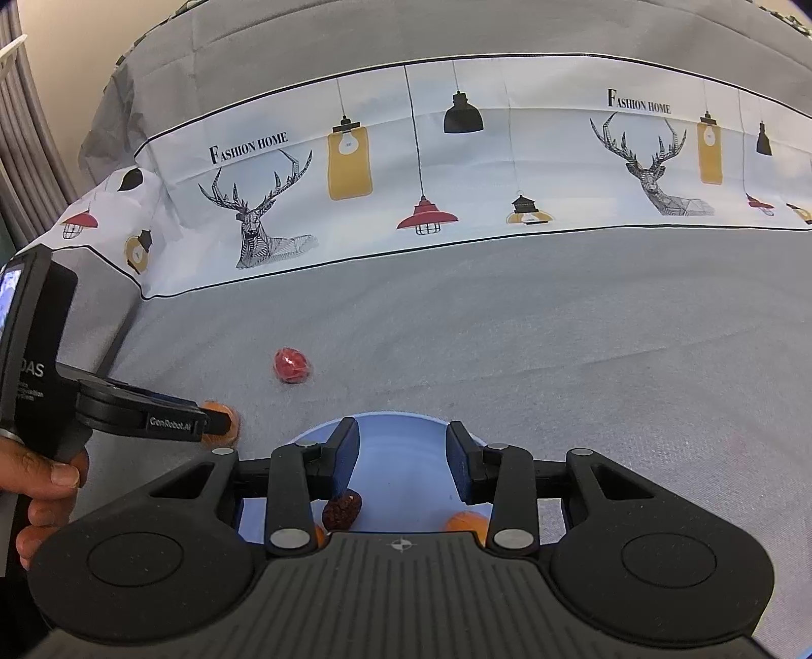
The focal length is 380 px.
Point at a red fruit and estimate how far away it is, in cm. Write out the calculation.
Position in the image: (292, 367)
Endpoints: (273, 365), (309, 365)
Span in pixels = 309 - 273 = 36 px
True span ≈ 3.3 cm
Depth = focal length × true span / span in pixels = 380 × 3.3 / 36 = 34.8 cm
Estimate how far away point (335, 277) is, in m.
0.45
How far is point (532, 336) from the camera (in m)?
0.33
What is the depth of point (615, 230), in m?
0.43
